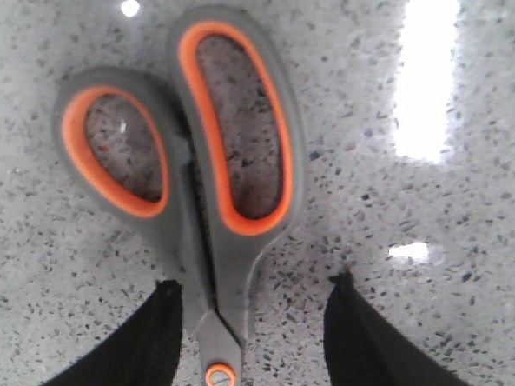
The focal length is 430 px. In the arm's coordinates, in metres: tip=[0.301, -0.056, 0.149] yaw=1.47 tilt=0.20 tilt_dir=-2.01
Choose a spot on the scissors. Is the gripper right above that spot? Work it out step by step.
Scissors: pixel (214, 261)
Going straight down, the gripper lands at: (271, 260)
Offset right in the picture ≈ -0.017 m
Offset up in the picture ≈ 0.002 m
Picture right, in the arm's axes = (cos(yaw), sin(yaw)) = (cos(1.47), sin(1.47)) = (0.101, 0.995)
Picture up, in the arm's axes = (-sin(yaw), cos(yaw)) = (-0.995, 0.101)
Move = offset right × picture right + offset up × picture up = -0.017 × (0.101, 0.995) + 0.002 × (-0.995, 0.101) = (-0.004, -0.017) m
New position = tip + move = (0.301, -0.056) + (-0.004, -0.017) = (0.297, -0.073) m
Distance to move = √((-0.004)² + (-0.017)²) = 0.017 m
Lined up (within 0.02 m)? 0.017 < 0.02, so yes
